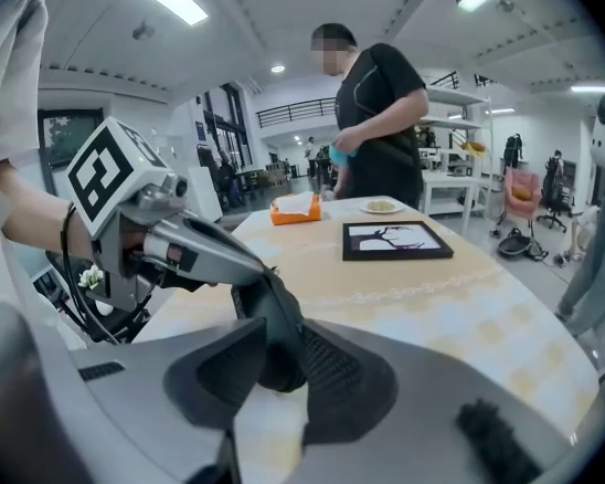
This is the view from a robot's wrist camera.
[INFO] farther from lens, the point at [188, 164] or the point at [254, 95]: point at [254, 95]
[INFO] the point at [190, 273] depth value (metres): 0.11
[INFO] proximity winner the point at [178, 232] vs the point at [247, 164]: point at [178, 232]
[INFO] the point at [190, 197]/the point at [417, 258] farther from lens: point at [190, 197]
[INFO] the point at [254, 95] / the point at [247, 164] distance (metres): 2.10
